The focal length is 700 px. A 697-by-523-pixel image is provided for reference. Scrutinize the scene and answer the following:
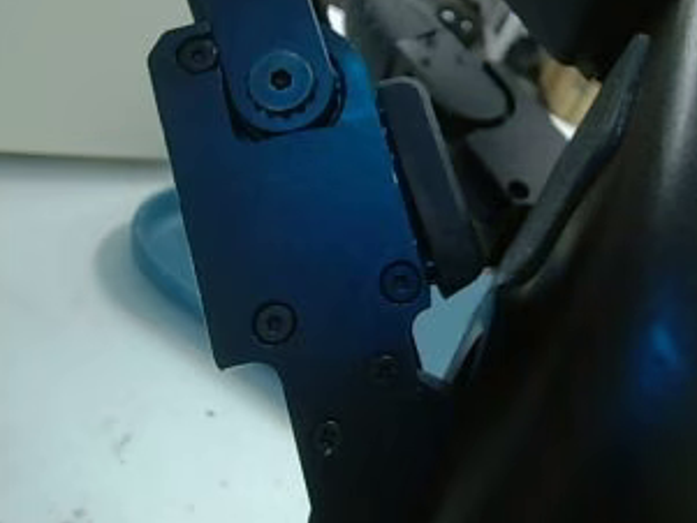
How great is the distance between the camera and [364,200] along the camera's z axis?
0.075m

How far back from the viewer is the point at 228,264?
0.077 metres

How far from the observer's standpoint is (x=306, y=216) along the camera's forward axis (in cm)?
7.6

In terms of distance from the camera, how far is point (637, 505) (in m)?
0.052

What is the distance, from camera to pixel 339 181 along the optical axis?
75 millimetres

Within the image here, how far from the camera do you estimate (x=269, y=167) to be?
2.99 inches

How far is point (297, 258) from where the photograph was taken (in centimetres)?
7.6

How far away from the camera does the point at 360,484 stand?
7.5 cm

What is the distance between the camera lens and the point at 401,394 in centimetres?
7.4
